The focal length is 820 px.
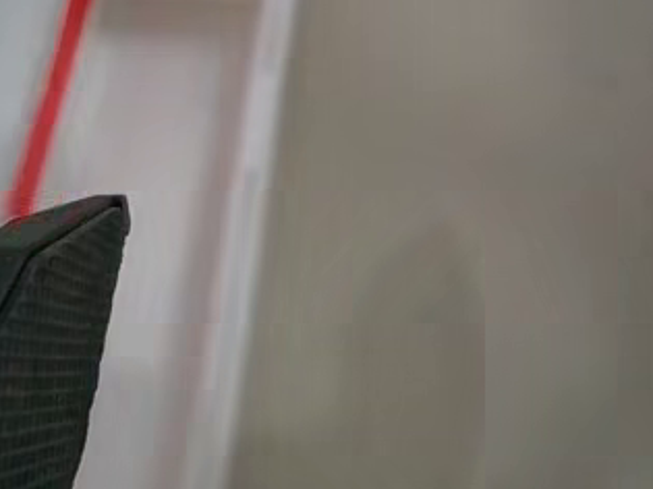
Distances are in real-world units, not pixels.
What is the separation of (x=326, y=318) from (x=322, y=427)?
0.057 ft

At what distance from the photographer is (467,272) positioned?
5.43 inches

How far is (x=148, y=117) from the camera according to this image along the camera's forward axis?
152 millimetres

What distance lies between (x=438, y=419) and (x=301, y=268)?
1.29 inches

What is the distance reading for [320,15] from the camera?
150mm

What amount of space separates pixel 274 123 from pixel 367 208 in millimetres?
23

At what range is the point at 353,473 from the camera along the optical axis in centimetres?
12.7

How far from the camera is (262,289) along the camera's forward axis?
0.451ft

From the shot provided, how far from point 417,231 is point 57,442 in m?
0.076

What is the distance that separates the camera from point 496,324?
0.441ft

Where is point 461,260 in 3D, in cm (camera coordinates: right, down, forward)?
(2.3, 0.2, 13.9)

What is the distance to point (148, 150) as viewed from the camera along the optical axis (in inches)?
5.90

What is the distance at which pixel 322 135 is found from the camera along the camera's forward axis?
0.474ft

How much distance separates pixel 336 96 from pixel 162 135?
0.108 ft

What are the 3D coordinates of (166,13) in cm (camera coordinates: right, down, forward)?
(-3.1, -4.6, 15.8)

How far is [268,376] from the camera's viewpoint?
0.132 m

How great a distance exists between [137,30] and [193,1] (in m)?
0.013

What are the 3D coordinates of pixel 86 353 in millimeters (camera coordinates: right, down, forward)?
(-26, 12, 91)
